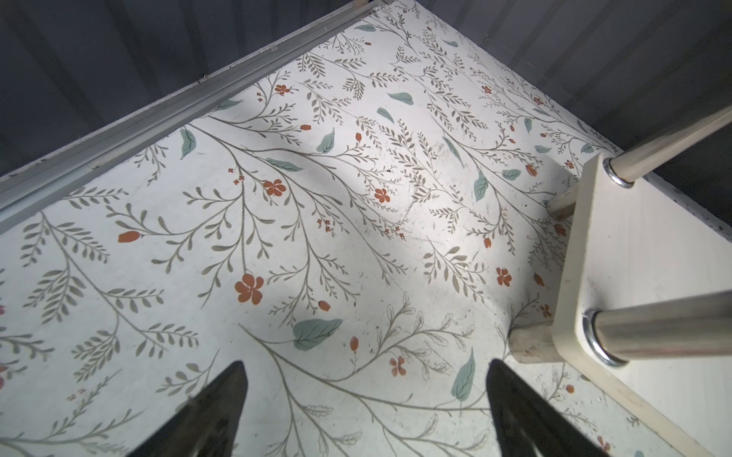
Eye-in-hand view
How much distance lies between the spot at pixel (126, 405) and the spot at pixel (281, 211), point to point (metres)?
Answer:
around 0.130 m
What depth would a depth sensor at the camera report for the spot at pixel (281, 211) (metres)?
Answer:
around 0.197 m
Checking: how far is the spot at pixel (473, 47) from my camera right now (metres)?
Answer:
around 0.396 m
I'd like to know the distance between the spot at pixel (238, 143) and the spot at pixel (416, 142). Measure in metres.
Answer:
around 0.169 m
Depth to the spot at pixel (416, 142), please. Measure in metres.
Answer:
around 0.271 m
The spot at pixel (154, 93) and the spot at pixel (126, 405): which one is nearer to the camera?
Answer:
the spot at pixel (126, 405)
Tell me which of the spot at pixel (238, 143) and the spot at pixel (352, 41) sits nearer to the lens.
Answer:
the spot at pixel (238, 143)
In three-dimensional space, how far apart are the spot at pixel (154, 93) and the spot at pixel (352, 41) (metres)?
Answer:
around 0.222 m
